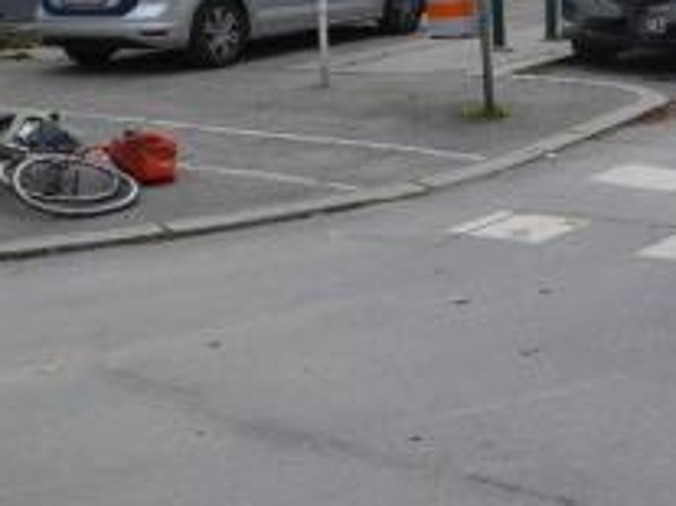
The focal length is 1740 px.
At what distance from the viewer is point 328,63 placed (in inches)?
596

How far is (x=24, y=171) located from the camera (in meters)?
9.93

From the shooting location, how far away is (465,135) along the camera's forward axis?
39.4ft

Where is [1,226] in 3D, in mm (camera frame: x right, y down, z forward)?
(-1836, -148, 9619)

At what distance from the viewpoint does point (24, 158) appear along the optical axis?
395 inches

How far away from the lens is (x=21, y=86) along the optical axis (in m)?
15.8

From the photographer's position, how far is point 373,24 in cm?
1837

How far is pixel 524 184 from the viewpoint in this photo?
34.7 feet

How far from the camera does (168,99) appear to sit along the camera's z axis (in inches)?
566

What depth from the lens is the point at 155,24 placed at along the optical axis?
1567cm
